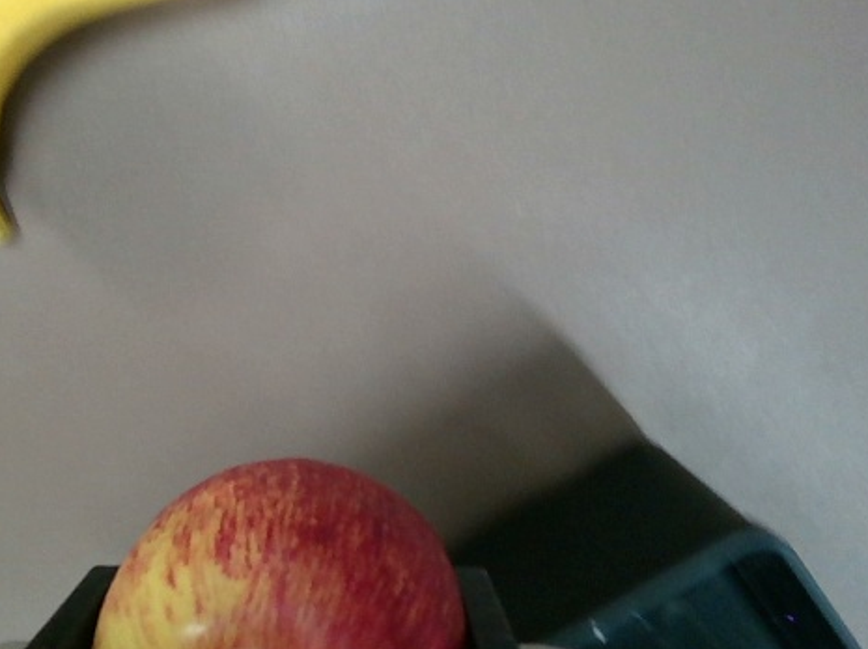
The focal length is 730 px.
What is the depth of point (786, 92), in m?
0.291
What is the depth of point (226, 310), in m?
0.342
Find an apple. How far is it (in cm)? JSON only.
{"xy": [282, 635], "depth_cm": 11.1}
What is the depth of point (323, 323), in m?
0.340
